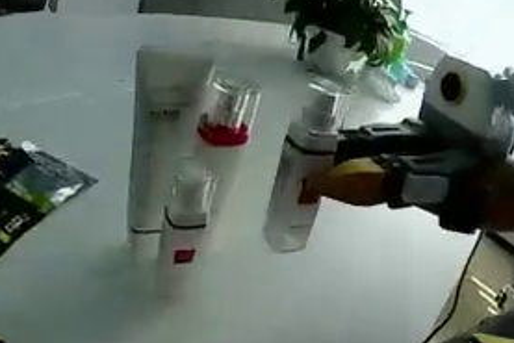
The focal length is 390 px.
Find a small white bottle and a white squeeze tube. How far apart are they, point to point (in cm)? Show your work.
Small white bottle: pixel (312, 139), depth ≈ 23.7 cm
White squeeze tube: pixel (171, 78), depth ≈ 26.4 cm
Gap across the image ≈ 10.2 cm
Depth gap = 26.4 − 23.7 = 2.7 cm
Total distance = √(gap across the image² + depth gap²) = √(10.2² + 2.7²) = 10.6 cm
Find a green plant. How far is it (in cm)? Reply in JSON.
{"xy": [353, 8], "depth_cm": 97.3}
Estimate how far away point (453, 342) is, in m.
0.303
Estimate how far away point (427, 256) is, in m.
0.450
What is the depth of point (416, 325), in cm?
34.3
